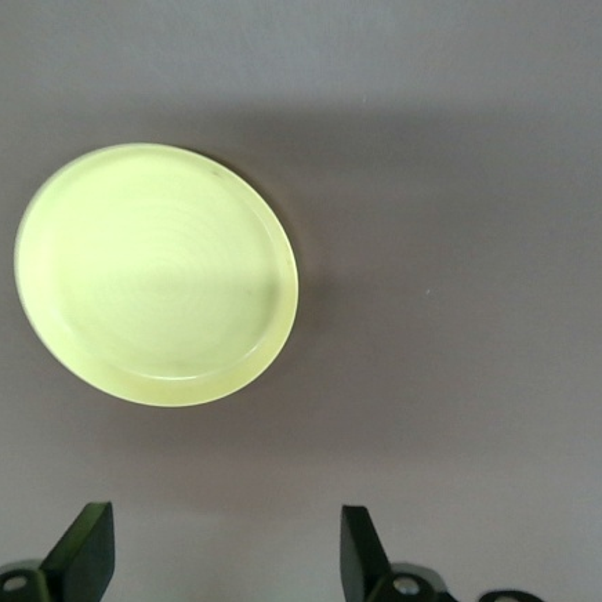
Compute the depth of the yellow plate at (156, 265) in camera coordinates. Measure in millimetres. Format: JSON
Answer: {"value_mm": 363}
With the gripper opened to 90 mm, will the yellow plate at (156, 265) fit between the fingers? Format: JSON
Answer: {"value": false}
